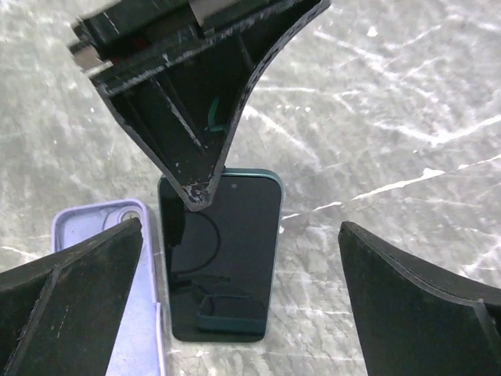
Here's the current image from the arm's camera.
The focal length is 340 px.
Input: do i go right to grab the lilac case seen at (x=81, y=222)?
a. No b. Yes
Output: a.
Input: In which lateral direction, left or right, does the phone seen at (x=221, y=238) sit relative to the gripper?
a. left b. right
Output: a.
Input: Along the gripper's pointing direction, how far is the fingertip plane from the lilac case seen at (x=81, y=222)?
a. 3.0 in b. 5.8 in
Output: a.
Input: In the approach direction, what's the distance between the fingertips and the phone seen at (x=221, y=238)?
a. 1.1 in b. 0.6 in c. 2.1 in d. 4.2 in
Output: a.
